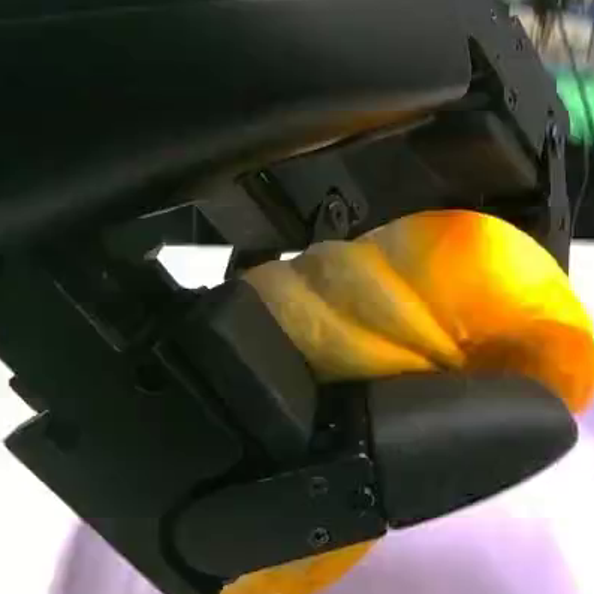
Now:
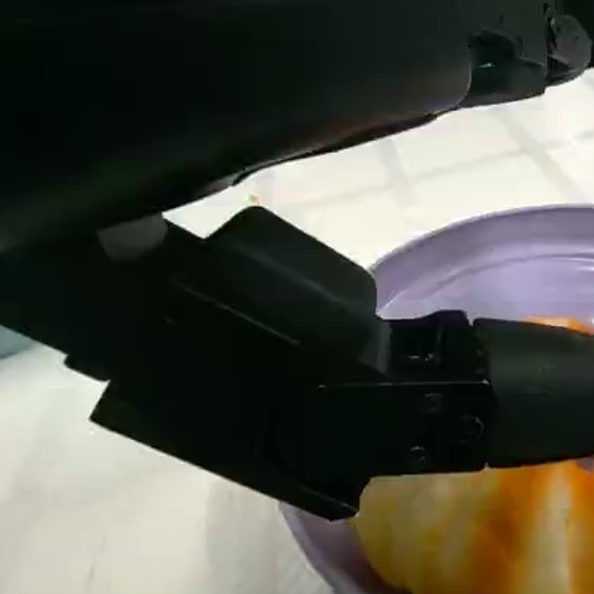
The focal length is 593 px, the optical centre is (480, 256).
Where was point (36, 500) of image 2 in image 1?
out of view
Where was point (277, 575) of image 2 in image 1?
out of view
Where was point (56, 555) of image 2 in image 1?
out of view
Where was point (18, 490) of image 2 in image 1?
out of view
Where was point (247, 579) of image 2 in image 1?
out of view
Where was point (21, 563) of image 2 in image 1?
out of view
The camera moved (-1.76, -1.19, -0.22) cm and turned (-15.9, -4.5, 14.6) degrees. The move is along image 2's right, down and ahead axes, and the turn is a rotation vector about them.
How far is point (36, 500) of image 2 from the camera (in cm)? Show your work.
In image 1: out of view, so can't triangulate
Estimated depth ≈ 22.4 cm
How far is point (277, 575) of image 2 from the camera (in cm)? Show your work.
In image 1: out of view, so can't triangulate
Estimated depth ≈ 18.6 cm
